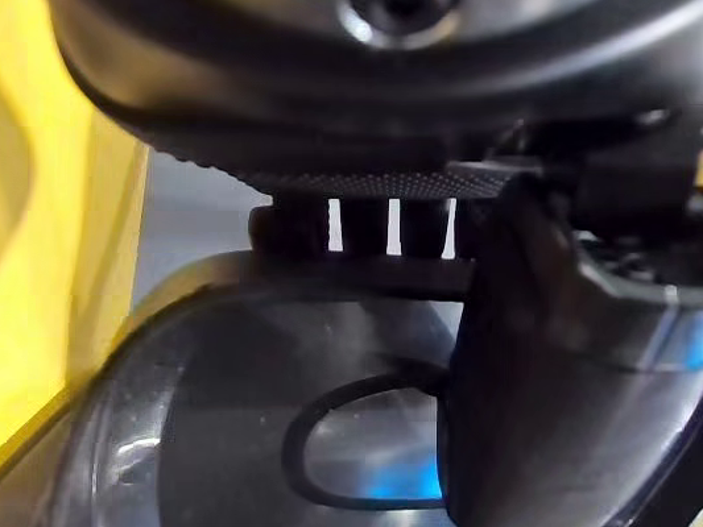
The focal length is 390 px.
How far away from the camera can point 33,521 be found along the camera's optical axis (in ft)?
0.206

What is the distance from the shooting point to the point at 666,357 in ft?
0.139

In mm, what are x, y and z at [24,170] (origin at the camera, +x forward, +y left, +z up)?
(109, 84, 23)

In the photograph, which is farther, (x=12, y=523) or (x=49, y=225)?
(x=49, y=225)

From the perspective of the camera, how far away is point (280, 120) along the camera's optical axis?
4.4cm

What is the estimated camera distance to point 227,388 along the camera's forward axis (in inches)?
3.10

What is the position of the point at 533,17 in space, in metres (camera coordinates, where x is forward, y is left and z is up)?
(0.037, -0.017, 0.023)

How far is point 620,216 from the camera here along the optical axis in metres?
0.046

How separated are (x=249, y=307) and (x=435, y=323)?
0.038m

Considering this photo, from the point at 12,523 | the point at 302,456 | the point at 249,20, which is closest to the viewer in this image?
the point at 249,20

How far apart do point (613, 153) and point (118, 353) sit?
7.8 cm

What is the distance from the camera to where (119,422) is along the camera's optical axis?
70 mm

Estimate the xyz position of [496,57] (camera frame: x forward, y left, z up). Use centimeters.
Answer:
(3.8, -1.4, 2.0)

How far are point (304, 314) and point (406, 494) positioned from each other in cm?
6.3

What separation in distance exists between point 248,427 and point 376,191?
57 mm

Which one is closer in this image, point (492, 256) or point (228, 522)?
point (492, 256)

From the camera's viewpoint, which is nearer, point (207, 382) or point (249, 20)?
point (249, 20)

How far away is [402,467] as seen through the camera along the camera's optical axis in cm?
9.8

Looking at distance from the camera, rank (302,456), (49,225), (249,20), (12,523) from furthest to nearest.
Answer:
(49,225), (302,456), (12,523), (249,20)

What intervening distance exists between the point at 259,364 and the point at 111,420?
2.6 centimetres

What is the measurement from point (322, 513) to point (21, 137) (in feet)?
0.360

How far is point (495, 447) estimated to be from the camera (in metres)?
0.058

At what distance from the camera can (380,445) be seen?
93 mm
